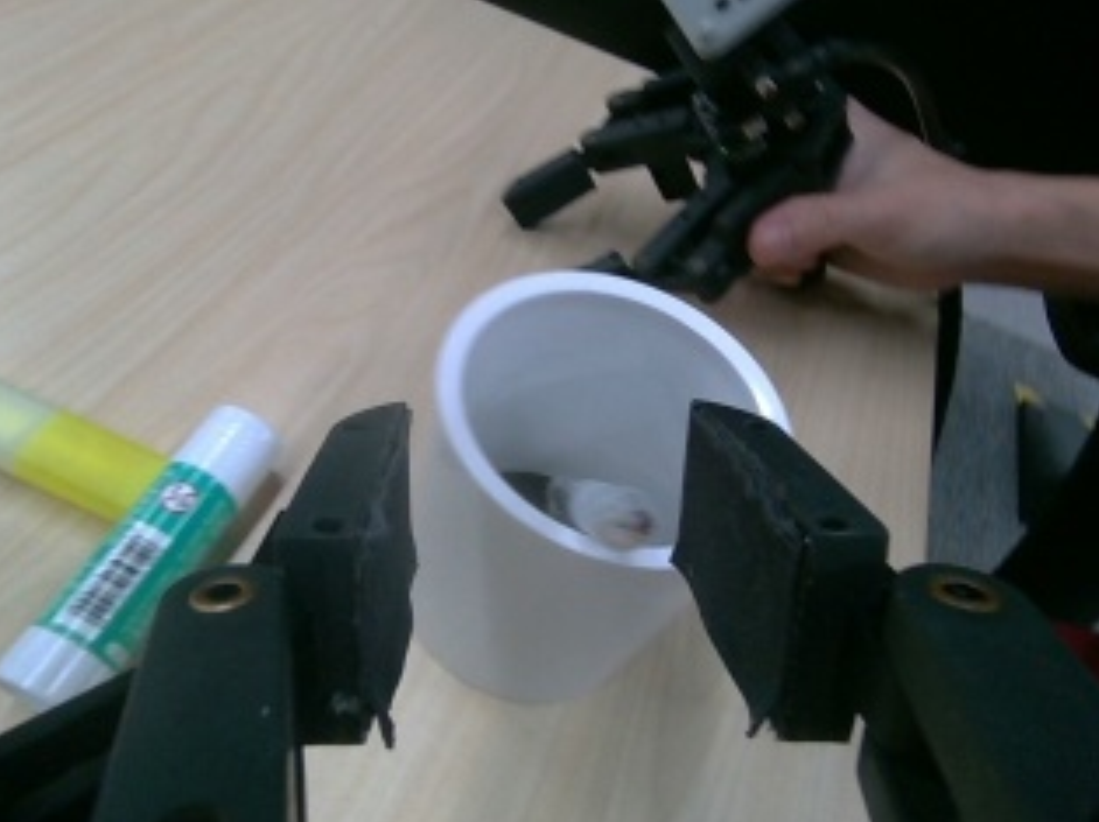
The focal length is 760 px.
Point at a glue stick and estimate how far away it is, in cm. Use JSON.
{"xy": [75, 648], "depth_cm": 18.8}
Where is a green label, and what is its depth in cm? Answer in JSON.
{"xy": [152, 550], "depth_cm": 20.7}
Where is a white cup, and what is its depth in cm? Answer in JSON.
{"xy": [582, 355], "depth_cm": 21.6}
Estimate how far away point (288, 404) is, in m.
0.274
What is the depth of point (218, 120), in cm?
36.4
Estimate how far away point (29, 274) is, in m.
0.285
